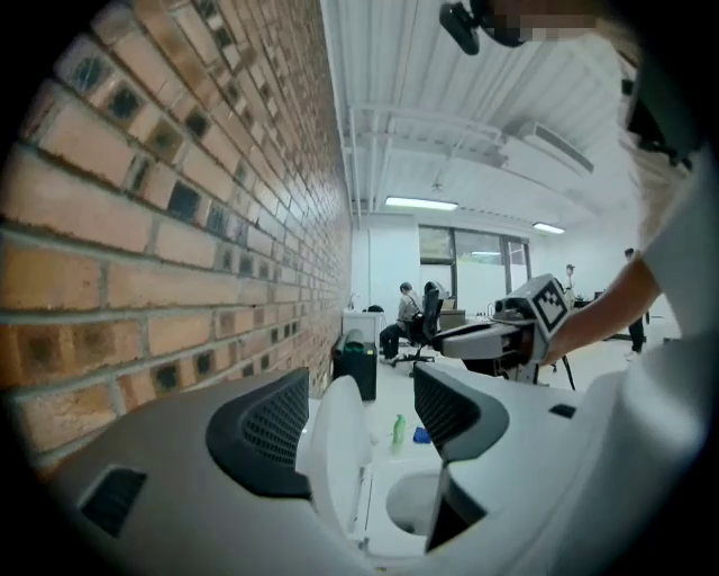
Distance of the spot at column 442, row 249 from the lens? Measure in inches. Around 143.2 inches.
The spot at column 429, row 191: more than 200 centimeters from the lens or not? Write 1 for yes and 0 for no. 1
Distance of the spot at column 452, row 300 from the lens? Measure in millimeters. Around 3510 millimeters.
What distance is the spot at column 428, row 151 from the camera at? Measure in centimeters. Around 172.3 centimeters.
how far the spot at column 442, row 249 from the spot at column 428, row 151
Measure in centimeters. Around 233.1 centimeters.
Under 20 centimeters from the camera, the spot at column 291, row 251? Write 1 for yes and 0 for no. 0
